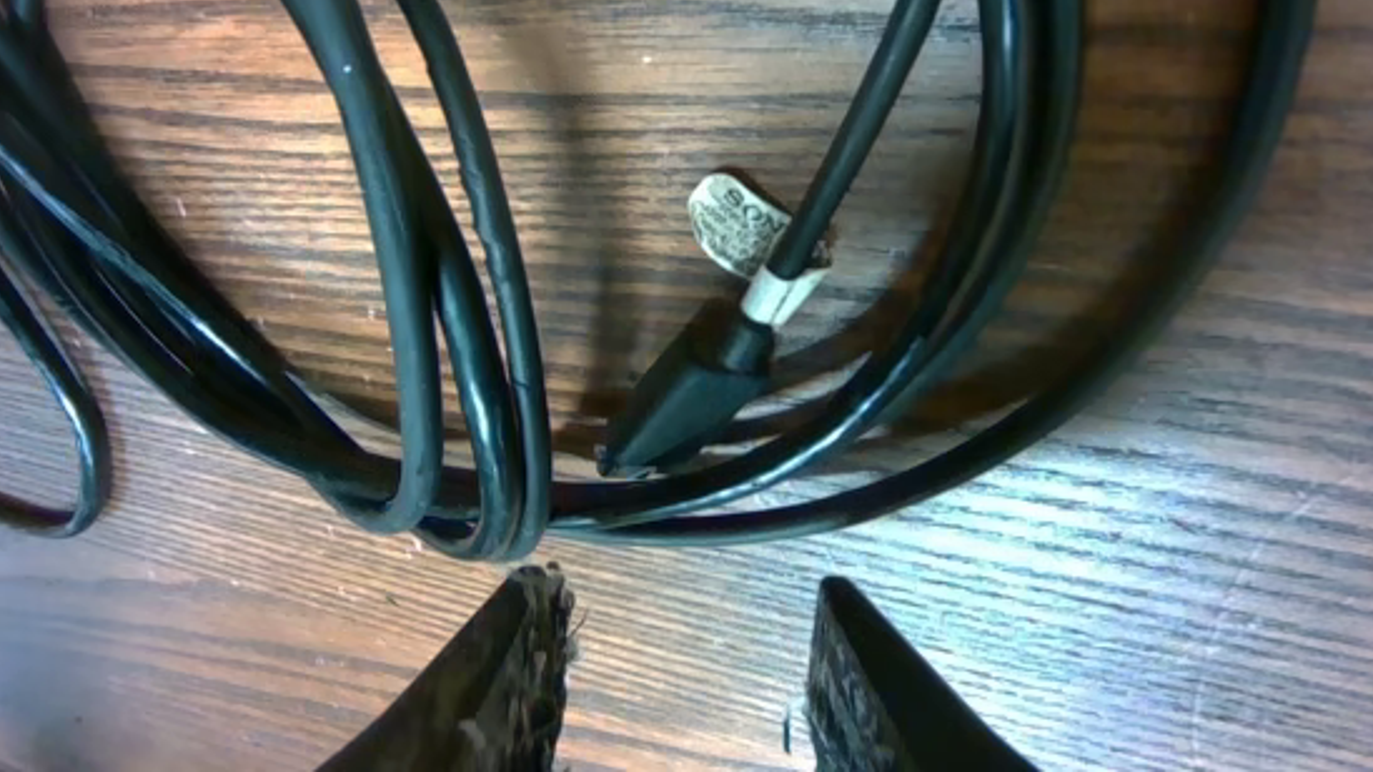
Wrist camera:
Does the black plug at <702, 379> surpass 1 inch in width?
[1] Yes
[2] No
2
